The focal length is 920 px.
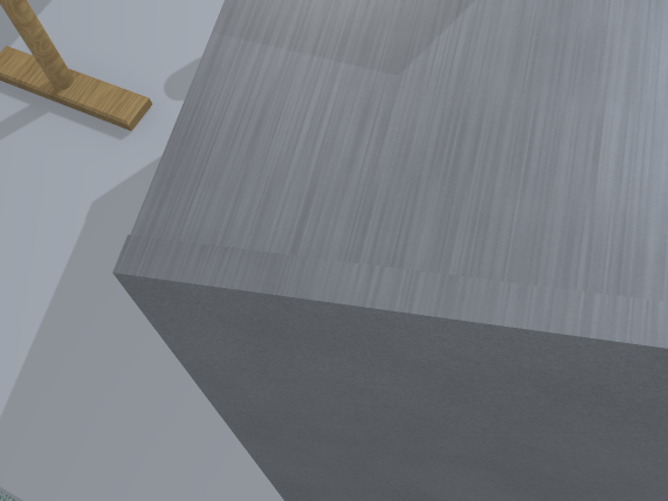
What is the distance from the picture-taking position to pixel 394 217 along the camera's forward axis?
260 mm

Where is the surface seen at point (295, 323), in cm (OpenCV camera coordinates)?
(-1.1, 2.1, 26.7)

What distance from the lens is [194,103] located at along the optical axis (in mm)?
296

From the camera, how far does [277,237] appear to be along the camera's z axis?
0.264 metres

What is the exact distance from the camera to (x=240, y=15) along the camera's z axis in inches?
12.33

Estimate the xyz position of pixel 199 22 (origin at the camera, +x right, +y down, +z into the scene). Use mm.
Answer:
(-117, -197, 793)

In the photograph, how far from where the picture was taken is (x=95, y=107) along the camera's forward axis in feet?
2.445

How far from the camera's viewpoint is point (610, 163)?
25.8 cm

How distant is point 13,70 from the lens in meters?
0.783

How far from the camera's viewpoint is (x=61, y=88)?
29.91 inches

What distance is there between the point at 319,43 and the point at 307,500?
24.4cm

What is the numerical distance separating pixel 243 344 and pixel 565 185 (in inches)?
4.37

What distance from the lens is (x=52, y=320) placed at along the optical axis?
660 mm

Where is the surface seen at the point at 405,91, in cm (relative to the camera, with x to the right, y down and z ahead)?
(2.2, -4.9, 28.4)
